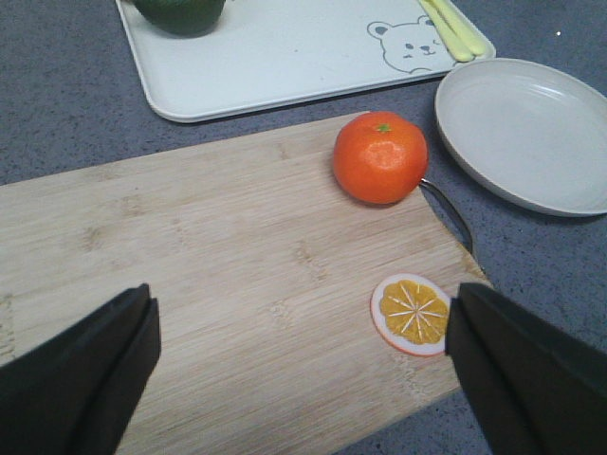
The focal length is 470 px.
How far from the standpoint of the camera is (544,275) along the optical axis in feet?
1.205

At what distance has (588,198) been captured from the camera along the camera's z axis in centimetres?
42.0

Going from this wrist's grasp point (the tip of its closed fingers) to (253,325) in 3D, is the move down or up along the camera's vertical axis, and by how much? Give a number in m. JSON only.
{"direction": "down", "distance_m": 0.040}

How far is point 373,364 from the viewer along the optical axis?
0.952 feet

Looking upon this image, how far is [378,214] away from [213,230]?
126 millimetres

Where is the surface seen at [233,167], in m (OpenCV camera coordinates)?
(-0.055, -0.032, 0.366)

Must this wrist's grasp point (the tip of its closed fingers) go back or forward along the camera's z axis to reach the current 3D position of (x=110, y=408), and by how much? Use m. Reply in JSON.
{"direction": "back", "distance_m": 0.023}

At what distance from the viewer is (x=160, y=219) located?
0.327 metres

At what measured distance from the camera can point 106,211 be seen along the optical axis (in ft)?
1.063

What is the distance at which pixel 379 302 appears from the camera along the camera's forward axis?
312mm

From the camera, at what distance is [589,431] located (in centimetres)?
6.7

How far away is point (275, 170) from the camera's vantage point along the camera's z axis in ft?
1.217

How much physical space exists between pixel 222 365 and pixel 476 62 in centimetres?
38.6

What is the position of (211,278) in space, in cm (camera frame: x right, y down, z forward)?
(-6.1, 4.6, 30.8)

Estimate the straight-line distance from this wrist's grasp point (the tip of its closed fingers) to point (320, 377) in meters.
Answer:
0.178

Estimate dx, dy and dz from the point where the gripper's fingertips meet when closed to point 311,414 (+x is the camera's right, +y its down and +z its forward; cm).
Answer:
(0.5, 8.5, 15.2)

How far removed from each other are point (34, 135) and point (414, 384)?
33.6 centimetres

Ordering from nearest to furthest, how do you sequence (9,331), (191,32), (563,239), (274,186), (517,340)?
(517,340)
(9,331)
(274,186)
(563,239)
(191,32)

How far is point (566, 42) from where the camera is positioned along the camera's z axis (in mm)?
579

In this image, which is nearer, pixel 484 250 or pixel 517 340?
pixel 517 340

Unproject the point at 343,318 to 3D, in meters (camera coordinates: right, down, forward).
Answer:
(0.026, 0.072, 0.305)

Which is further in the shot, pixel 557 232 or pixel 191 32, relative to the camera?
pixel 191 32

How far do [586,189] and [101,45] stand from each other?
466 mm

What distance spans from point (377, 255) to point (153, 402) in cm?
17.3

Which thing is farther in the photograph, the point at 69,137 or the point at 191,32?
the point at 191,32

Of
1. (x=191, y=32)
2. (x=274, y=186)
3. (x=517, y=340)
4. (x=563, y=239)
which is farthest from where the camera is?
(x=191, y=32)

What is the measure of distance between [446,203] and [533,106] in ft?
0.580
